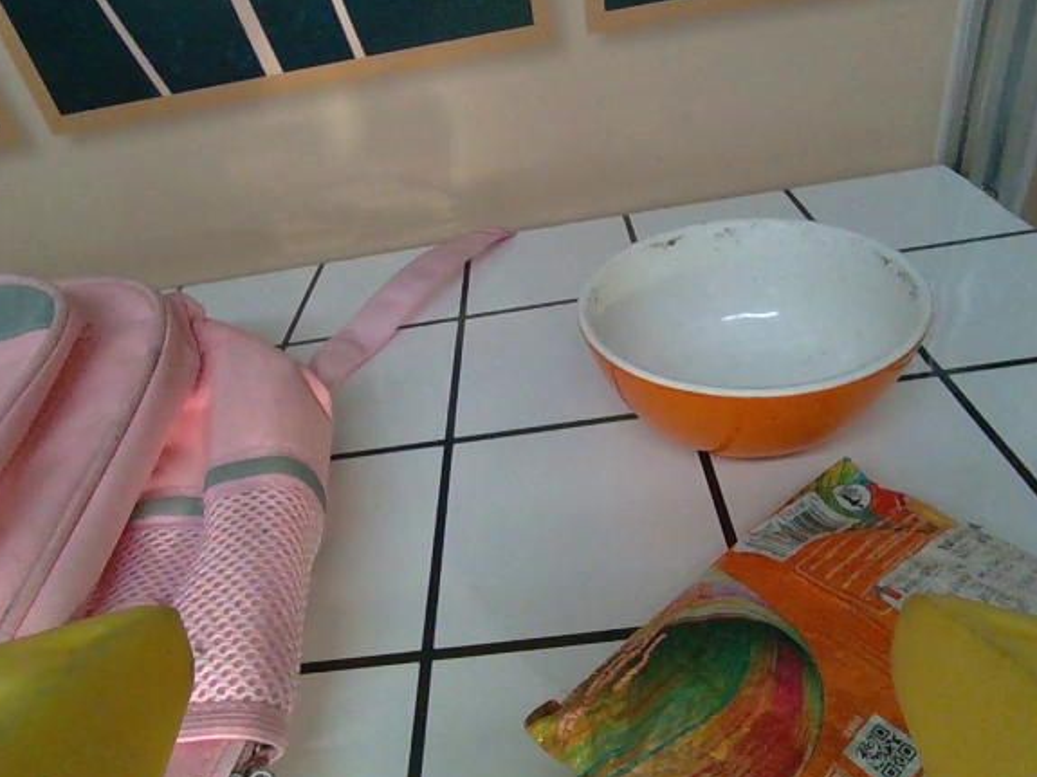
[request] In terms of depth, which comes first from the camera: the colourful snack packet or the bag fabric at pixel (x=136, y=451)?
[reply] The colourful snack packet.
[request] the depth at the round bowl? Round it.
[reply] 0.29 meters.
[request] Could you tell me the width of the round bowl? Round it.
[reply] 0.10 meters.
